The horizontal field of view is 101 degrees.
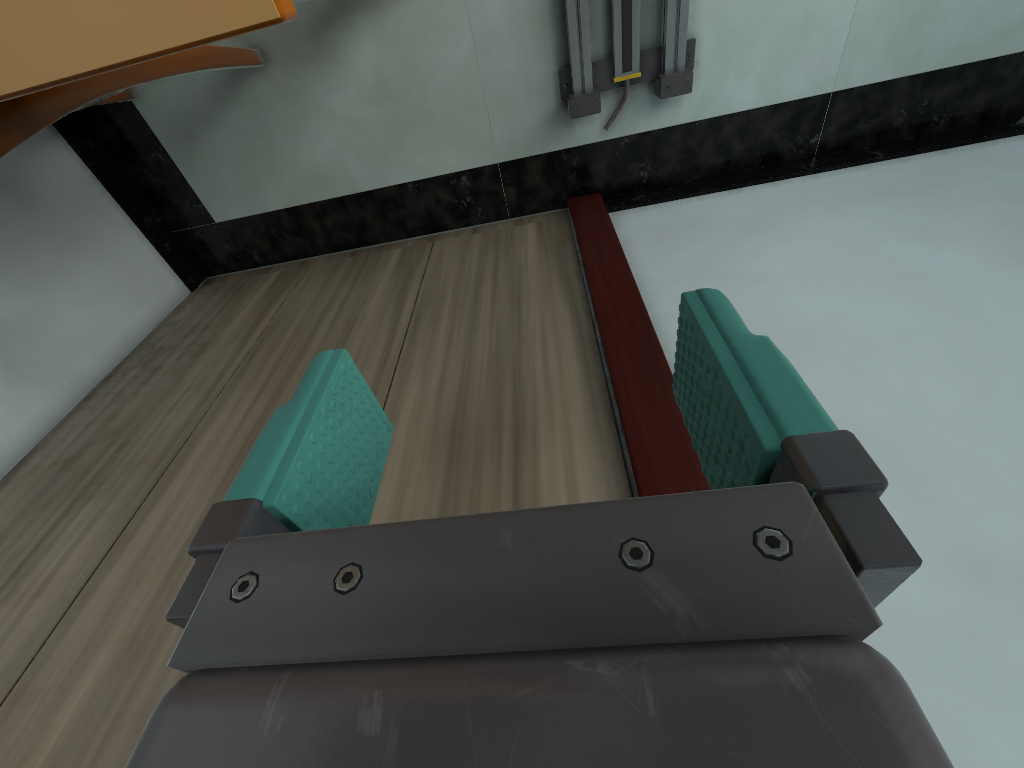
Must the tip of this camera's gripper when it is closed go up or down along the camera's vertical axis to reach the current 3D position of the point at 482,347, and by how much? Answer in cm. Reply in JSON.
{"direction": "up", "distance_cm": 6.5}

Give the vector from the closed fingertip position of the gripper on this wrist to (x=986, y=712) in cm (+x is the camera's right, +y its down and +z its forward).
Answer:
(37.5, 26.5, 20.6)

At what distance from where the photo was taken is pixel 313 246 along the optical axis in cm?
126.1

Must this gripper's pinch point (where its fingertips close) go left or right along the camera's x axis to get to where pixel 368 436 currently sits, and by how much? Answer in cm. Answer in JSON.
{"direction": "left", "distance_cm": 4.5}

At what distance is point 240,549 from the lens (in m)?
0.073

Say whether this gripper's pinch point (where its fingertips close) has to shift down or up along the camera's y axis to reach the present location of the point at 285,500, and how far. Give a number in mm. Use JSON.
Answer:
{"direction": "down", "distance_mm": 29}

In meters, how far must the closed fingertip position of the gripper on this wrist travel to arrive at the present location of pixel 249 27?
0.388

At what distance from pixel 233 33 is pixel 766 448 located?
0.460 m

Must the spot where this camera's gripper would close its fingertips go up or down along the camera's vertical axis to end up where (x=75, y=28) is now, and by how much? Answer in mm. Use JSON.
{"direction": "up", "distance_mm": 267}

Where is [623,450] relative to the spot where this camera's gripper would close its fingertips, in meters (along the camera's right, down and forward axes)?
(0.151, 0.096, 0.451)

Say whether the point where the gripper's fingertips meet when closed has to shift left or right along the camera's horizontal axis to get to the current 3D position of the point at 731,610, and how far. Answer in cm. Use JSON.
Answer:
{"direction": "right", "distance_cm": 2.5}

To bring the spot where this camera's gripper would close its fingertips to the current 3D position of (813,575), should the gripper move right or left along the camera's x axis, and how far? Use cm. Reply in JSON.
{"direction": "right", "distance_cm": 3.6}

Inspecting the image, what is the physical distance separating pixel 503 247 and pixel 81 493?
3.161ft

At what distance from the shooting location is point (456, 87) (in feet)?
3.241

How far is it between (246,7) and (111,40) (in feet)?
0.376

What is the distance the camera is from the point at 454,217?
3.936ft

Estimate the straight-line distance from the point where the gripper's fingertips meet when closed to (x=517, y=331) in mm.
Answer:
692

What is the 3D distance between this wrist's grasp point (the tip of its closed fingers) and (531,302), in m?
0.766

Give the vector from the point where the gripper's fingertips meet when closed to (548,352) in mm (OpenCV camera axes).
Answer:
(63, -52, 623)

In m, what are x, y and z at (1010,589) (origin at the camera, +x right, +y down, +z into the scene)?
(0.457, 0.188, 0.389)
